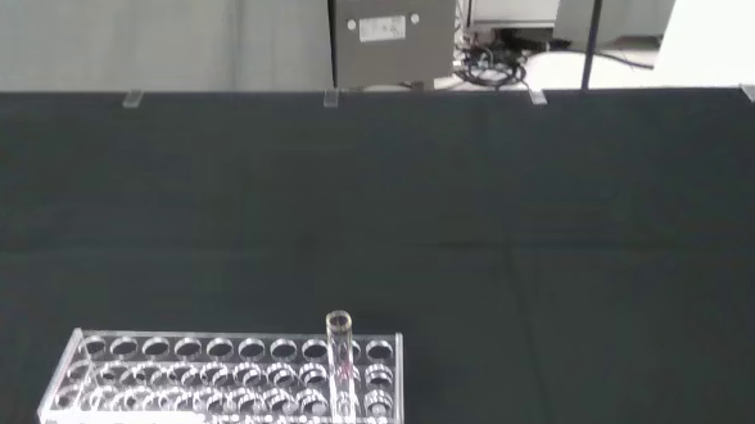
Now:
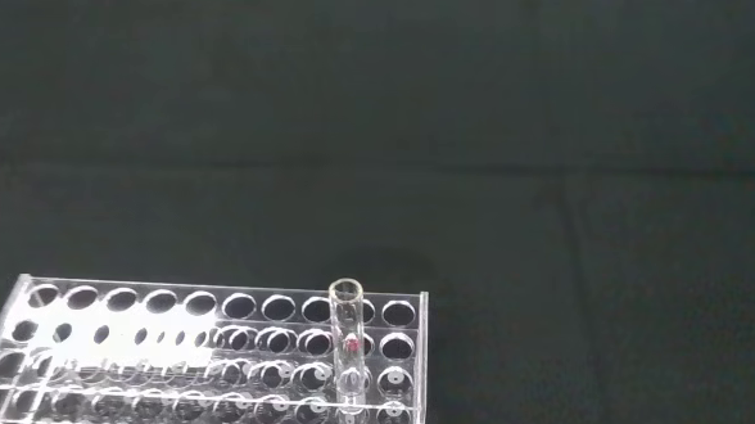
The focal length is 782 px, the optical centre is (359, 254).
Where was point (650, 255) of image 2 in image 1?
[583, 311]
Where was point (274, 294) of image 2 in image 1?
[279, 339]
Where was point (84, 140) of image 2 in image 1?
[111, 230]
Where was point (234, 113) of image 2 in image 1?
[237, 205]
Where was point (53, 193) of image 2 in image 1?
[87, 272]
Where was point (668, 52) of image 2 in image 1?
[595, 151]
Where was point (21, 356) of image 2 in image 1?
[77, 393]
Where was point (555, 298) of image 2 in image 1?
[507, 346]
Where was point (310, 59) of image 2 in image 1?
[299, 161]
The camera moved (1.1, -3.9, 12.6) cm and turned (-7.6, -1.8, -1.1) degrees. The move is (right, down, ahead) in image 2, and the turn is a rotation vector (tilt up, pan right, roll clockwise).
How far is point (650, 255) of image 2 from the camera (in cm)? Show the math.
Same point in image 1: (583, 311)
Lens distortion: small
With the camera's turn undone = (583, 311) rotated by (7.6, 1.8, 1.1) degrees = (609, 212)
Shift in y = 212 - 255 = -43 px
Pixels from centre = 212 - 254 = -42 px
Depth = (focal length · move down - pixels from centre · move ahead) / shift = (782 · (-3.9) - (-42) · 12.6) / (-43) = (-3049.8 - (-529.2)) / (-43) = -2520.6 / (-43) = 58.6 cm
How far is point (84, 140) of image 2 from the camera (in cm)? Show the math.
Same point in image 1: (111, 230)
Lens distortion: small
With the camera's turn undone = (111, 230) rotated by (7.6, 1.8, 1.1) degrees = (136, 121)
Shift in x = 136 - 84 = 52 px
Pixels from centre = 136 - 359 = -223 px
Depth = (focal length · move right - pixels from centre · move ahead) / shift = (782 · 1.1 - (-223) · 12.6) / 52 = (860.2 - (-2809.8)) / 52 = 3670 / 52 = 70.6 cm
